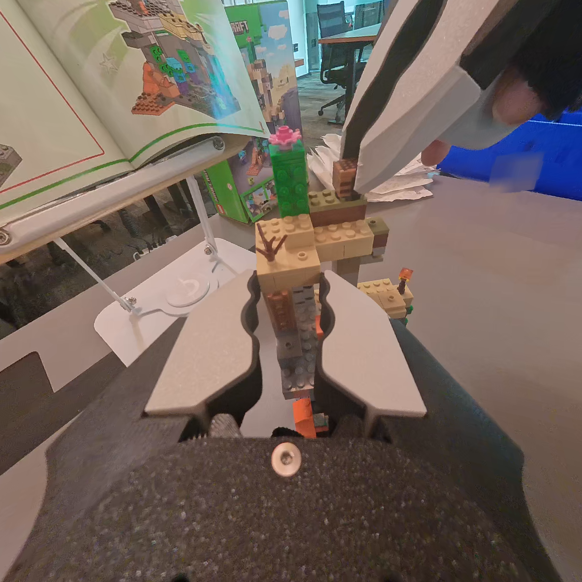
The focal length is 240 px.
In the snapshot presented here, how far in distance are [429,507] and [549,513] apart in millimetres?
232

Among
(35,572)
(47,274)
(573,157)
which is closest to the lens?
(35,572)

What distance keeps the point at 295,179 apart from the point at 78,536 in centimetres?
13.0

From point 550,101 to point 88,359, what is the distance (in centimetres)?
43.0

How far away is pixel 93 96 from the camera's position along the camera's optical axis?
7.46 inches

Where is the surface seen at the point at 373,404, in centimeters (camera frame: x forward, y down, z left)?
(6.4, 3.0, -2.1)

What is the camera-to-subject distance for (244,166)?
401mm

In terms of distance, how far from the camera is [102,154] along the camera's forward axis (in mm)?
198

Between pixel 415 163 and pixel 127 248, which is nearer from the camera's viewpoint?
pixel 415 163

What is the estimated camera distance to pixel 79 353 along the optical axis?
306mm

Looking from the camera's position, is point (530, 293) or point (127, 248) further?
point (127, 248)

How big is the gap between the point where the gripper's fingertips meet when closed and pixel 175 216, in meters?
2.140

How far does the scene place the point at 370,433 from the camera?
0.065m

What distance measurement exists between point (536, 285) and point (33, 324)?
671mm

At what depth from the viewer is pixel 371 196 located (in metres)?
0.453

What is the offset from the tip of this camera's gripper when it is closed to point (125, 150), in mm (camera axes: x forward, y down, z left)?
(67, -112, 141)

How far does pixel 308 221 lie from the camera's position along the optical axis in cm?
13.1

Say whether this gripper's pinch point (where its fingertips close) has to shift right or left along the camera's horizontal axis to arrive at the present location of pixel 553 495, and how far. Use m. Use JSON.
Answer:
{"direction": "right", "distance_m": 0.190}

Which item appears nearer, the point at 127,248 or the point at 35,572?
the point at 35,572

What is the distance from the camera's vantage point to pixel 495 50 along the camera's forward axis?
7.2cm

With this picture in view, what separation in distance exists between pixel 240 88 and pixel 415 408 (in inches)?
12.73

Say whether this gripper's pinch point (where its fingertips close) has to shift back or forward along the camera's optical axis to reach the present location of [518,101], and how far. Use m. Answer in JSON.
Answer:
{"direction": "back", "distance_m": 0.053}

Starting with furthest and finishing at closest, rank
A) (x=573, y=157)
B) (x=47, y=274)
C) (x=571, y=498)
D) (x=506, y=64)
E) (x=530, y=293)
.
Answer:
1. (x=47, y=274)
2. (x=573, y=157)
3. (x=530, y=293)
4. (x=571, y=498)
5. (x=506, y=64)

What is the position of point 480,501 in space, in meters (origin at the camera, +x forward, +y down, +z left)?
(0.047, 0.041, -0.037)

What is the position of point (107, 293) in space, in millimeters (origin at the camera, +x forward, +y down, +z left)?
(375, 4, 283)

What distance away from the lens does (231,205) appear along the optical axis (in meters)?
0.448
